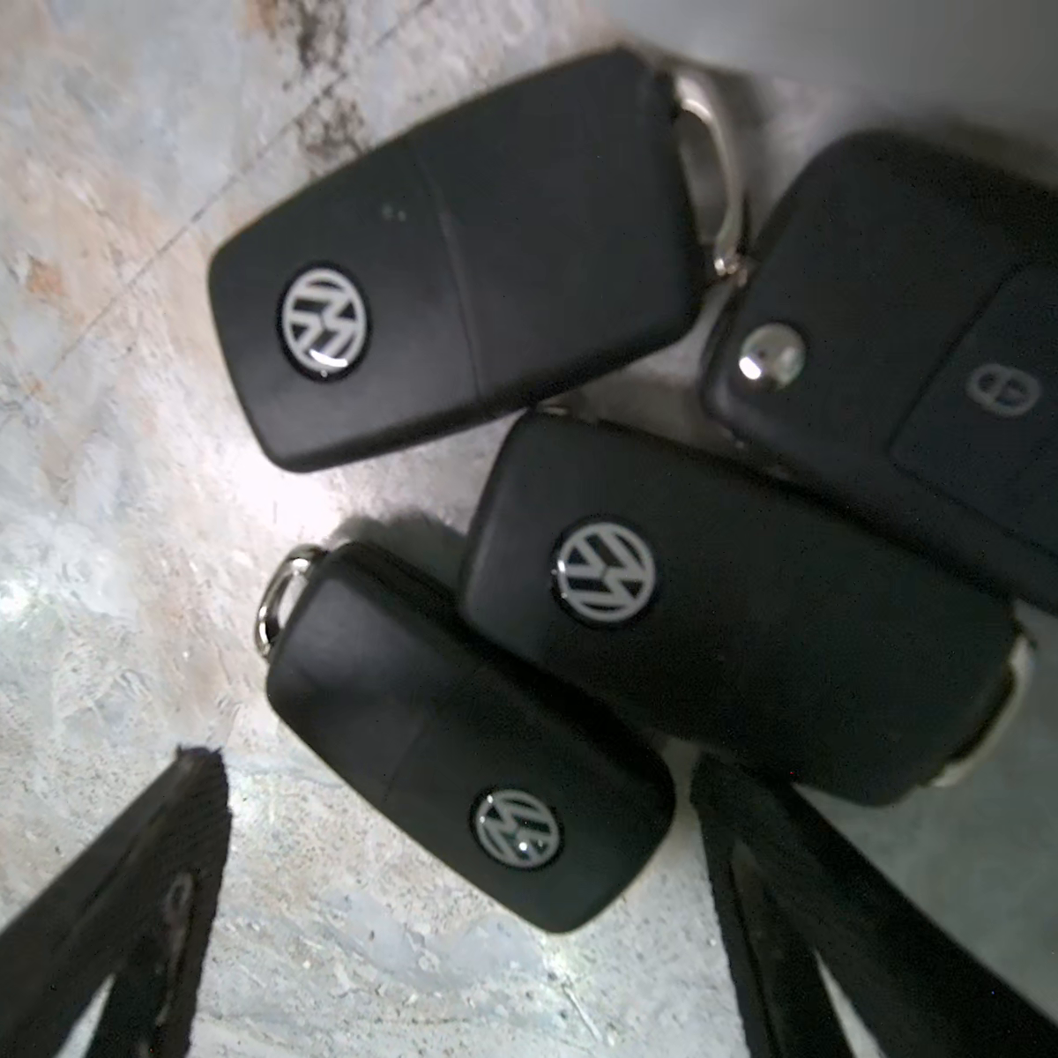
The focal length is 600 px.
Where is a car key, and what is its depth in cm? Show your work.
Position in the image: (472, 743)
Edges: (292, 610), (640, 872)
Apparent span = √((640 - 292)² + (872 - 610)²) = 436 px
Actual span ≈ 6.1 cm
Distance = focal length · actual span / apparent span = 600 · 6.1 / 436 = 8.4 cm
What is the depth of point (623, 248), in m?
0.071
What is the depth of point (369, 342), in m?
0.081
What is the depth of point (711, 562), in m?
0.075
